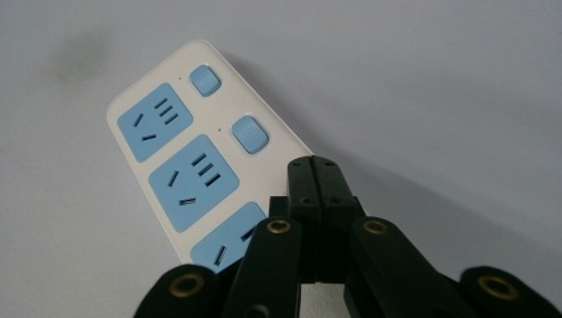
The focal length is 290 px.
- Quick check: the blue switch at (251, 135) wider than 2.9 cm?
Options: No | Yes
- No
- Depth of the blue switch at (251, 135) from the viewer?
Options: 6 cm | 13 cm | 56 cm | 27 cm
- 13 cm
